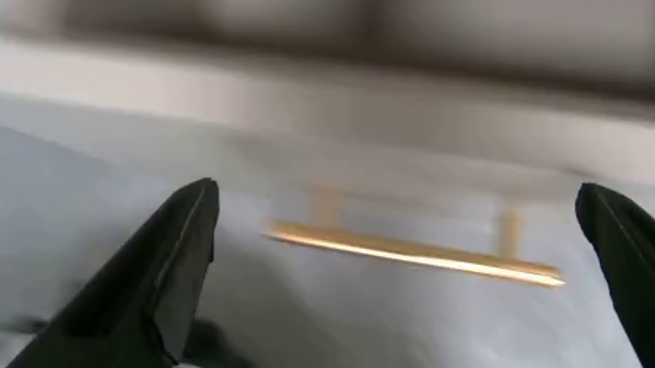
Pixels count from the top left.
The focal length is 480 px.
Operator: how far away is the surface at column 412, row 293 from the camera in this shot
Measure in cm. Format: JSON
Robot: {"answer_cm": 30.0}
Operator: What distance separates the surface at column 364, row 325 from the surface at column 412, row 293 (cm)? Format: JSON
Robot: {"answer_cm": 3.8}
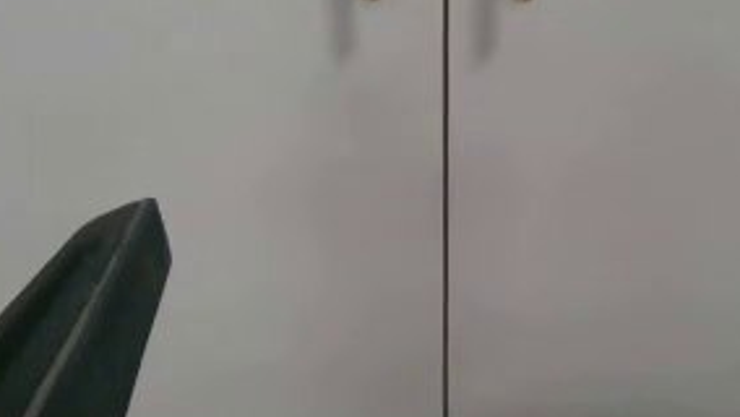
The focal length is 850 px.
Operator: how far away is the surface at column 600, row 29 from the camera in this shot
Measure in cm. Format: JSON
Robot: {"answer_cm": 49.0}
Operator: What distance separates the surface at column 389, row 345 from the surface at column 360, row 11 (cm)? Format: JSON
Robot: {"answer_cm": 26.5}
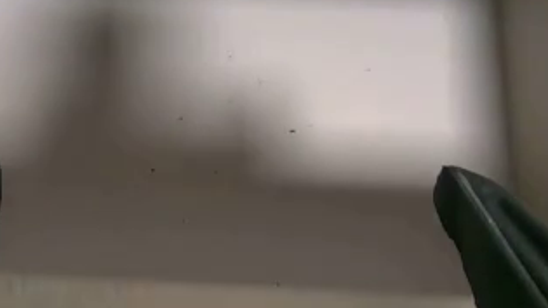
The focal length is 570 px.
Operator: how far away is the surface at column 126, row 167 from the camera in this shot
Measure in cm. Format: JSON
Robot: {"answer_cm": 27.6}
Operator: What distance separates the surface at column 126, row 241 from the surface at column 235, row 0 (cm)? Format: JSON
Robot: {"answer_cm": 14.7}
